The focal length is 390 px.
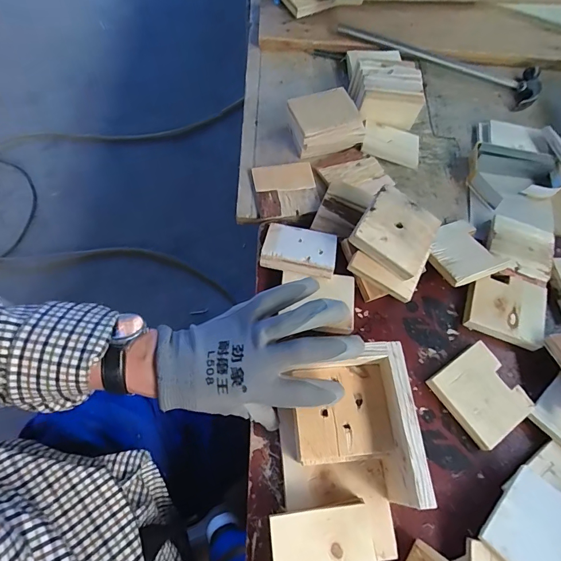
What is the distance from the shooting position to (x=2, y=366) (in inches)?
12.16

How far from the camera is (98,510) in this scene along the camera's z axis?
1.115 ft

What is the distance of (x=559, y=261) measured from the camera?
523mm

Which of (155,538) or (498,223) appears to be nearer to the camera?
(155,538)

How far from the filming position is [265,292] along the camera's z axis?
0.353 metres

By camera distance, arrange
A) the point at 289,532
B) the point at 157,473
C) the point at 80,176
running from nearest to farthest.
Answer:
the point at 289,532 → the point at 157,473 → the point at 80,176

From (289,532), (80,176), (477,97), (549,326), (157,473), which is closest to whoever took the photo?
(289,532)

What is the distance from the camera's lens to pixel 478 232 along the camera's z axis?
0.539 meters

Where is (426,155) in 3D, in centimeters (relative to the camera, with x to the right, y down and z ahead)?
(23.1, -19.8, 61.0)

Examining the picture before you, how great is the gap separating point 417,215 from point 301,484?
33.6 cm

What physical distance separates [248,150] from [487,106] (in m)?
0.417

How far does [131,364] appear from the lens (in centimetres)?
32.9

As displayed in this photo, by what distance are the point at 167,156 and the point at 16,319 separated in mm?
1112

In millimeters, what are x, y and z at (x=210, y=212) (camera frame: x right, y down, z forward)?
(-240, -232, 1314)

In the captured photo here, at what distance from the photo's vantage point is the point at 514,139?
598mm

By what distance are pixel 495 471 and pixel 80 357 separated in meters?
0.432

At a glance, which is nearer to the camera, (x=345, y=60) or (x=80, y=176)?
(x=345, y=60)

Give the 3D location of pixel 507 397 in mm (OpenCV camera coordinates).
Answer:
(257, 132, 436)

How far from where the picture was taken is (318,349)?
323 millimetres

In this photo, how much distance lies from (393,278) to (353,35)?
0.455 metres

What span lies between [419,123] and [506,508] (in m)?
0.549

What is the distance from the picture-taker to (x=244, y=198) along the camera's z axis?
1.800 feet

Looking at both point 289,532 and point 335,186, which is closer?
point 289,532
